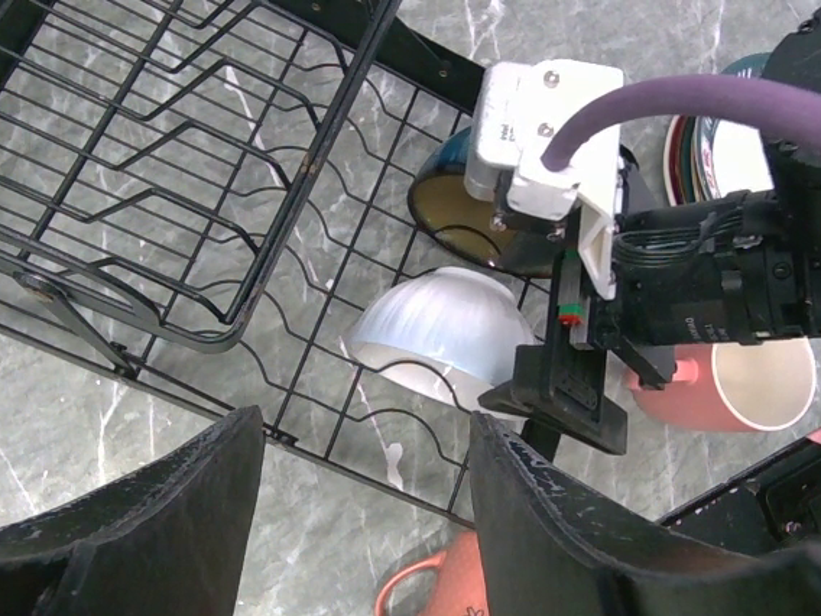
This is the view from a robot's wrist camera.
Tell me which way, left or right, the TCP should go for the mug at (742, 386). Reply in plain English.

Right, judging by the image.

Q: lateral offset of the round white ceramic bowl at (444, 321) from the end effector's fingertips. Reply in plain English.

Around 3.3 centimeters to the right.

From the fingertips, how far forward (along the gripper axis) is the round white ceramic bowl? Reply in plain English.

14.0 centimeters ahead.

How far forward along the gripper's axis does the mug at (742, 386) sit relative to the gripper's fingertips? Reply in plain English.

Still 18.2 centimeters.

